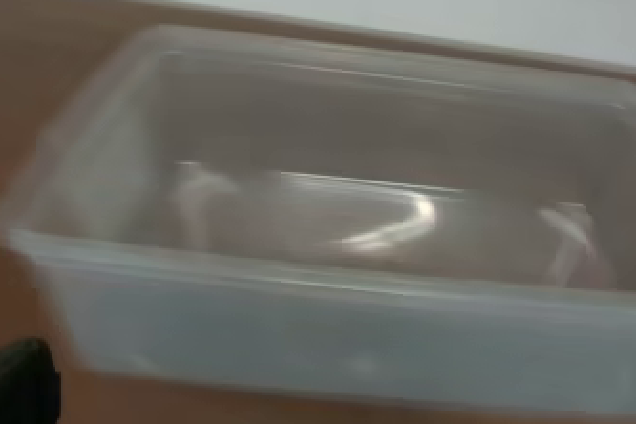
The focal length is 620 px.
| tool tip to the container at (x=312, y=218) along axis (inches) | 10.8 |
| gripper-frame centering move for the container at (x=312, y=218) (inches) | left 2.4; down 6.0 |
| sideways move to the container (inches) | left 2.4 |
